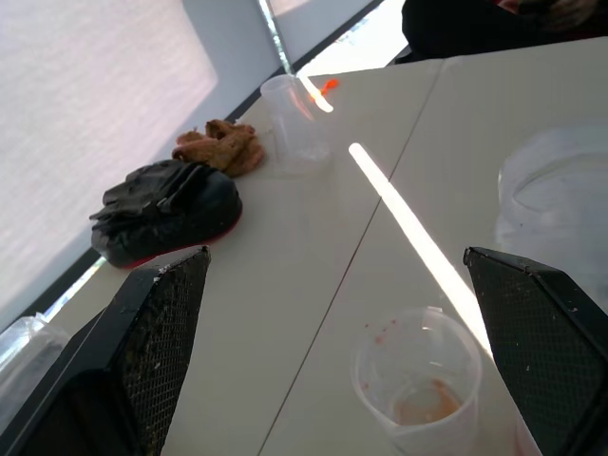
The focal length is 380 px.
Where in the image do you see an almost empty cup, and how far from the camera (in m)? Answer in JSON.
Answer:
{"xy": [417, 379], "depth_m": 0.272}

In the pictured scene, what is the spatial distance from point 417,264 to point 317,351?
132 mm

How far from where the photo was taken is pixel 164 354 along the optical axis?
0.071 m

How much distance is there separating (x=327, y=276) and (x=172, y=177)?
0.279 metres

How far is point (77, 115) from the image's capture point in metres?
0.710

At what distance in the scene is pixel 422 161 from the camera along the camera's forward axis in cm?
49.5

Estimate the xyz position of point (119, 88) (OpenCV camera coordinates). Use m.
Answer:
(-0.381, -0.291, 0.768)

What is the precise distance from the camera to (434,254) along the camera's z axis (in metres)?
0.381

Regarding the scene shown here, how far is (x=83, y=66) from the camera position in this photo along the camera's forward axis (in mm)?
708

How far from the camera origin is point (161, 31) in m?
0.828

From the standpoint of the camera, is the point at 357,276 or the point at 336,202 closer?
the point at 357,276

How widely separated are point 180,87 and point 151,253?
53.3cm

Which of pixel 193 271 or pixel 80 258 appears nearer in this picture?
pixel 193 271

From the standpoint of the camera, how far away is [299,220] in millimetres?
490

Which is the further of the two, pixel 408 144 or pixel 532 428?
pixel 408 144

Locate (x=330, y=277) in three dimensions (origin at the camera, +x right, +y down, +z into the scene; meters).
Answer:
(0.028, 0.052, 0.405)

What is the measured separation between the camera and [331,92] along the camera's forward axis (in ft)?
2.441
